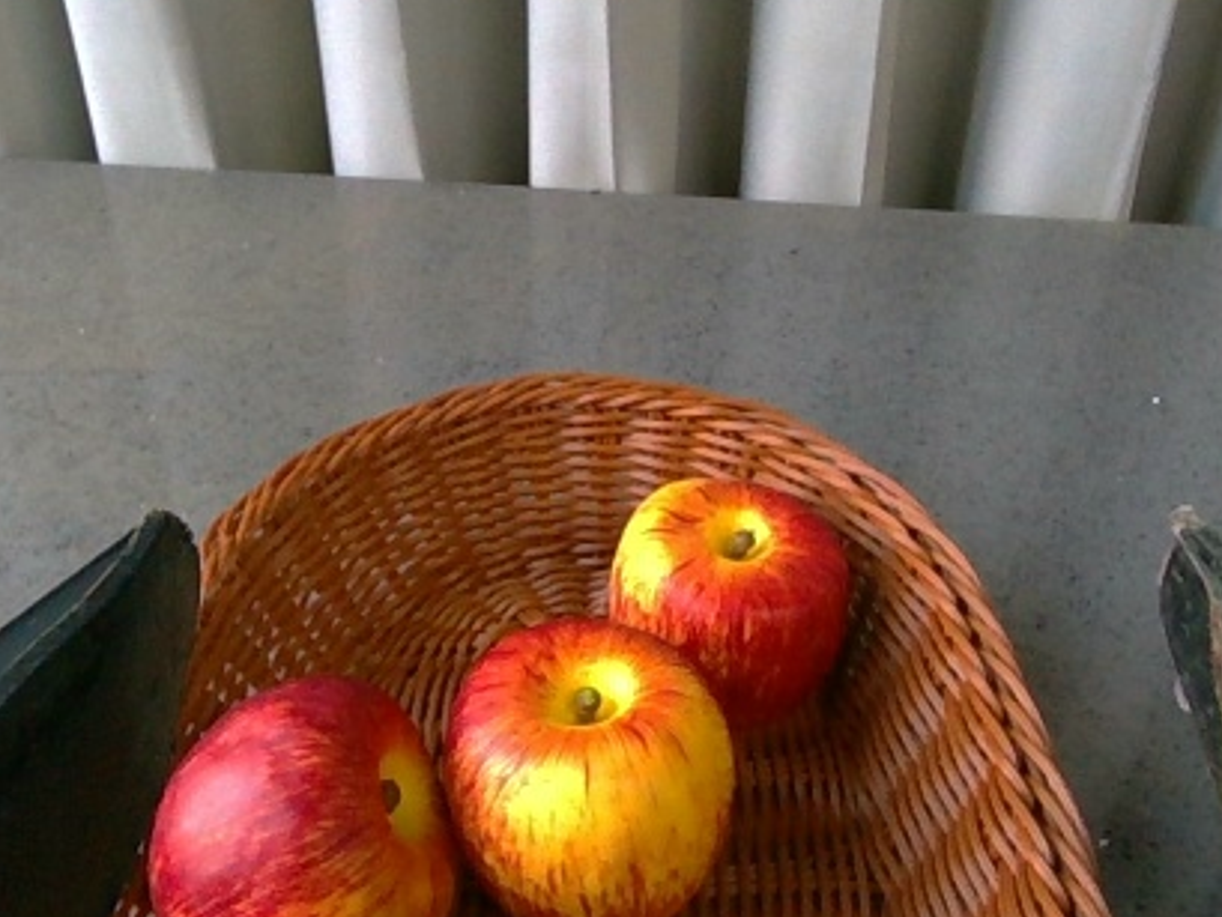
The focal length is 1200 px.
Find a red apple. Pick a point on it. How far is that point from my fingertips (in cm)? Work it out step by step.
Where the fingertips would meet: pixel (664, 559), depth ≈ 10.2 cm
Red apple: pixel (730, 572), depth ≈ 33.5 cm
Forward = object depth − fingertip depth = 33.5 − 10.2 = 23.3 cm
Right of the fingertips ≈ 3.9 cm
Down from the fingertips ≈ 5.3 cm
Total distance = √(forward² + right² + down²) = √(23.3² + 3.9² + 5.3²) = 24.2 cm
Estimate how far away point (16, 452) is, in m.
0.505
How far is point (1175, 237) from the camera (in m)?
0.663
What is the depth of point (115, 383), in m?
0.547
